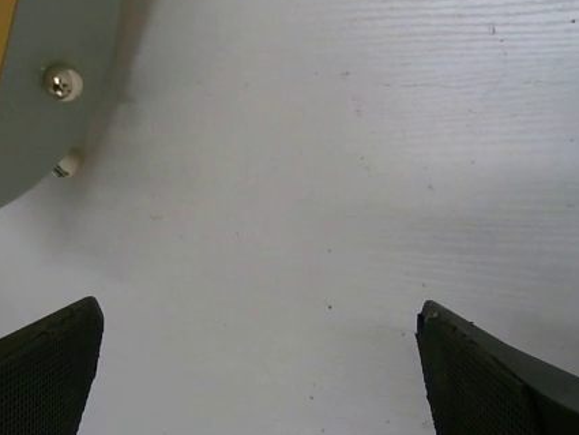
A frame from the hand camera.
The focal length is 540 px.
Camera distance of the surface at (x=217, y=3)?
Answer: 13.1 inches
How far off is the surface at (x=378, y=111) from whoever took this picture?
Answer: 11.5 inches
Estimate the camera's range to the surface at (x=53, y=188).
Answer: 17.1 inches
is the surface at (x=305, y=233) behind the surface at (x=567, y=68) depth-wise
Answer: Yes
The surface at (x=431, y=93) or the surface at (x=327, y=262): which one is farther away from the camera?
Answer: The surface at (x=327, y=262)
